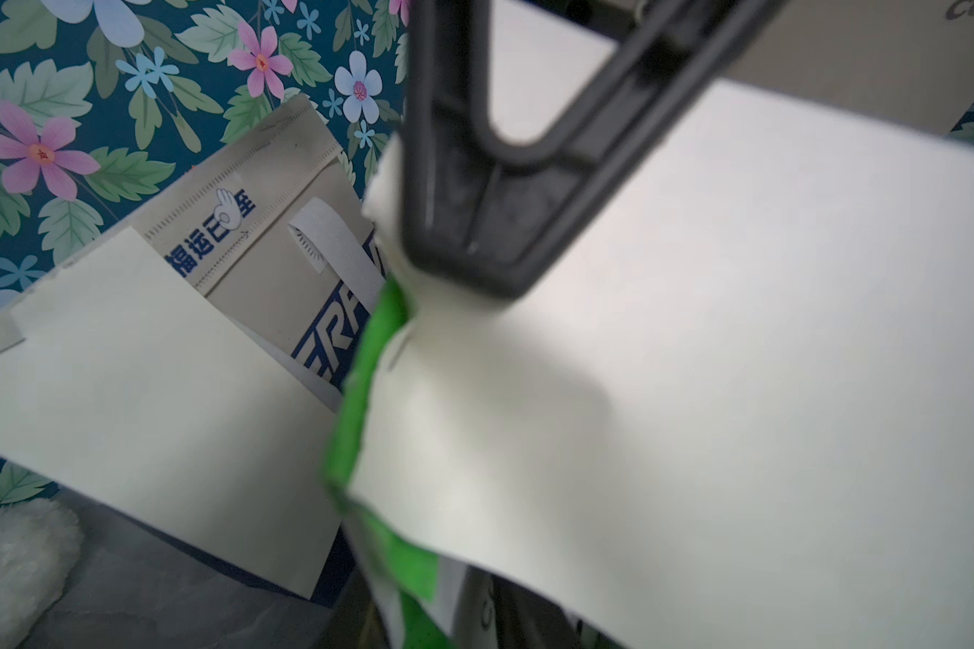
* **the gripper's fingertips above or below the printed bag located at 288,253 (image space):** below
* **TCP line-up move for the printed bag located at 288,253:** left by 3.6 inches / up by 1.2 inches
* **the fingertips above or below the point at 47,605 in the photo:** above
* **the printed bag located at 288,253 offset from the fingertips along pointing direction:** 5.5 inches
